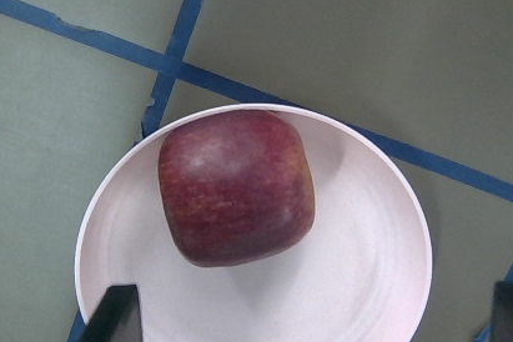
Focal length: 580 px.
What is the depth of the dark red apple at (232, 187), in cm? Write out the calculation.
Real size ≈ 6.8 cm
Edges: (162, 205), (309, 168)
Size in pixels = sqrt((309 - 162)^2 + (205 - 168)^2) = 152 px
Distance from the camera = focal length * real size / size in pixels = 580 * 6.8 / 152 = 25.9 cm
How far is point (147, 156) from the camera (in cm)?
30.4
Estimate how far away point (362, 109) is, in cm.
32.7
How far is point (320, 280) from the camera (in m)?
0.351
